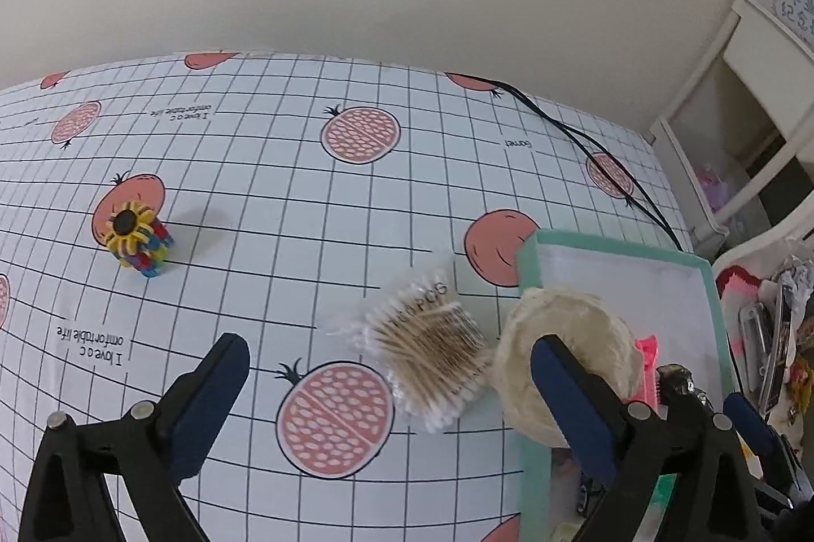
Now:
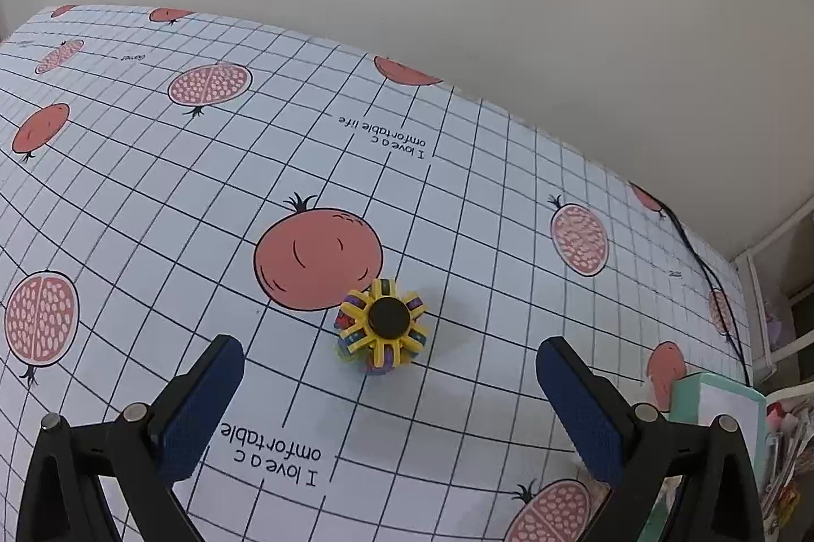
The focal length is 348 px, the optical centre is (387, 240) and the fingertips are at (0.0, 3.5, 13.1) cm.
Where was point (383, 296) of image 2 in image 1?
[122, 210]
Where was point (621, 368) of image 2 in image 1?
[416, 242]
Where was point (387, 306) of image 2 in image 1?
[123, 215]
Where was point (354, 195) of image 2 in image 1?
[152, 161]
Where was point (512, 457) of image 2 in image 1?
[269, 332]
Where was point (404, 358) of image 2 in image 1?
[135, 248]
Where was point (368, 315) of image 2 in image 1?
[113, 225]
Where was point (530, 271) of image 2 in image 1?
[290, 173]
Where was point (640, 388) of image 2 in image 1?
[449, 261]
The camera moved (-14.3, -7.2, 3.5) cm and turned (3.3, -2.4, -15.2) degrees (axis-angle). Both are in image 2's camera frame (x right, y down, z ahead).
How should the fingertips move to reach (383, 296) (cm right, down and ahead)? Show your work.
In image 1: (122, 210)
Lens distortion: too large to triangulate
Depth by eye ≈ 14.2 cm
Right of the camera = (x - centre x) * depth / focal length = (383 - 387) * 14.2 / 348 = -0.2 cm
Down from the camera = (y - centre y) * depth / focal length = (296 - 240) * 14.2 / 348 = 2.3 cm
Offset = (right, down, depth) - fingertips = (-0.2, 2.3, 14.2) - (0.0, 3.5, 13.1) = (-0.2, -1.2, 1.1) cm
Between the fingers? maybe
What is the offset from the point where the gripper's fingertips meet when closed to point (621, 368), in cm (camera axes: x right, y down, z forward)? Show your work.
In image 1: (416, 242)
Lens distortion: too large to triangulate
Depth by eye ≈ 19.7 cm
Right of the camera ≈ 17.0 cm
Down from the camera ≈ 9.2 cm
Offset = (right, down, depth) - fingertips = (17.0, 9.2, 19.7) - (0.0, 3.5, 13.1) = (17.0, 5.7, 6.6) cm
Between the fingers? no
